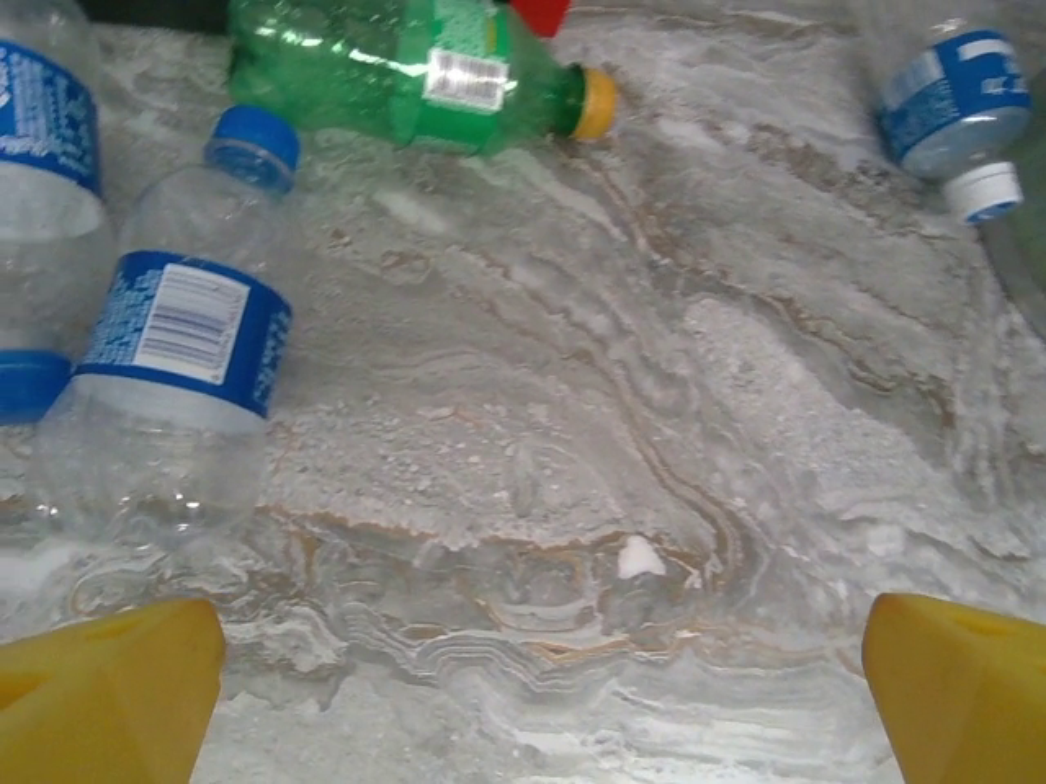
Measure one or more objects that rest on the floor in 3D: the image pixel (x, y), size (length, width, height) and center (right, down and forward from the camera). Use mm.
1. clear plastic bottle: [157, 435]; [153, 59, 58]; [-107, -26, 220] mm

